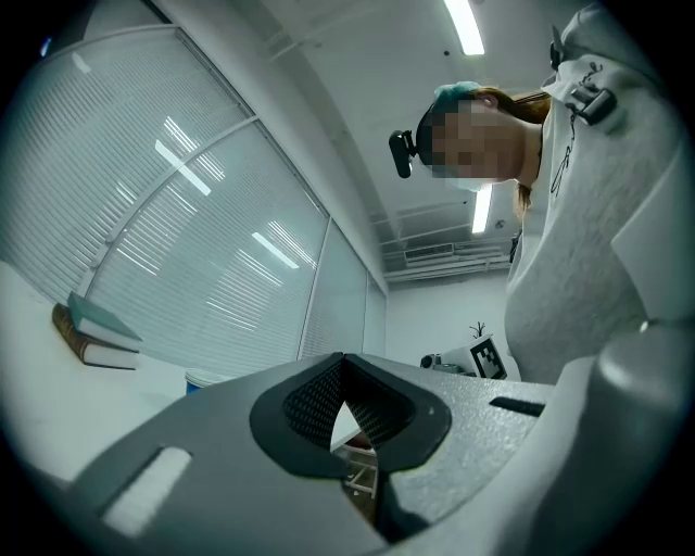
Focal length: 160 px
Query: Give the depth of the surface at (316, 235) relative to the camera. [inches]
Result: Approximately 55.7 inches
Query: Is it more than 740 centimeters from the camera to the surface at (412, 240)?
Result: No
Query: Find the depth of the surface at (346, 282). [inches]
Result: Approximately 70.4 inches
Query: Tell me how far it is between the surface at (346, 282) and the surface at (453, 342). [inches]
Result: Approximately 88.6 inches
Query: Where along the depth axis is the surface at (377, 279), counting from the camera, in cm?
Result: Approximately 282.0 centimeters
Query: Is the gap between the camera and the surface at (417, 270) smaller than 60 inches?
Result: No
